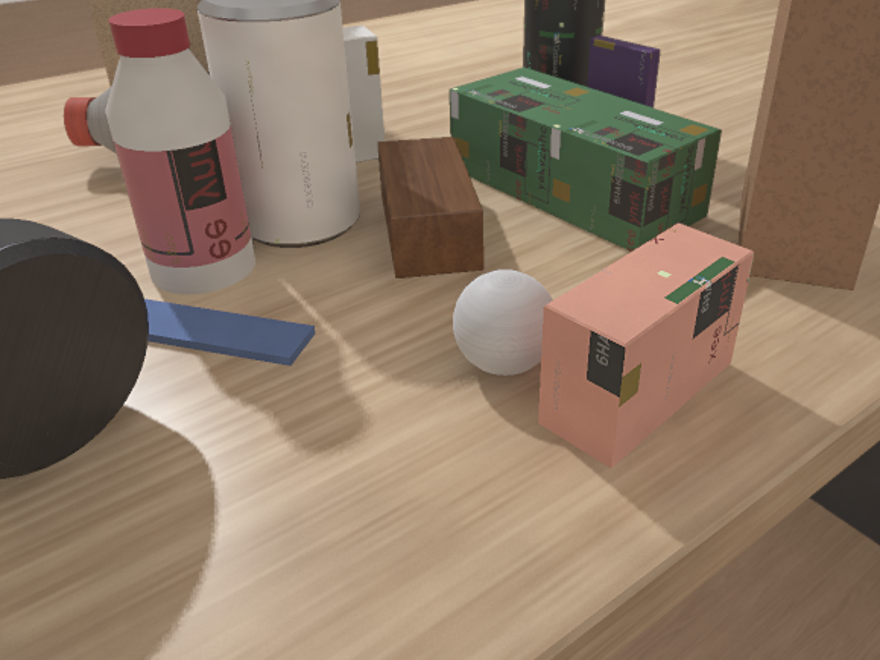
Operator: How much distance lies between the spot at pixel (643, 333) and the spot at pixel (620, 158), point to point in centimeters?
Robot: roughly 16 centimetres
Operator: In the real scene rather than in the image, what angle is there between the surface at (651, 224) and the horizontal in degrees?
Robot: roughly 90°
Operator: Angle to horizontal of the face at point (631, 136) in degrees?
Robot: roughly 0°
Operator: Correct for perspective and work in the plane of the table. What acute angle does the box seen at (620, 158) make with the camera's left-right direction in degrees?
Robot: roughly 50°
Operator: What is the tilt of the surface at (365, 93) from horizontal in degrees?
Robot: roughly 90°
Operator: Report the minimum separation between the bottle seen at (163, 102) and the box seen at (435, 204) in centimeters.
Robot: roughly 7 centimetres
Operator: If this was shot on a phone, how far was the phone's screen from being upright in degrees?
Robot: roughly 35°
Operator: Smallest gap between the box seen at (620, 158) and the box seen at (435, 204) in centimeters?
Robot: roughly 2 centimetres
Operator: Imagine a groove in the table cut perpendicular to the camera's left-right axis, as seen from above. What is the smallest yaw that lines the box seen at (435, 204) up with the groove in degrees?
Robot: roughly 6°
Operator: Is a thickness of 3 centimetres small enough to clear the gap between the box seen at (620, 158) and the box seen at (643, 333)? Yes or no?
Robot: yes
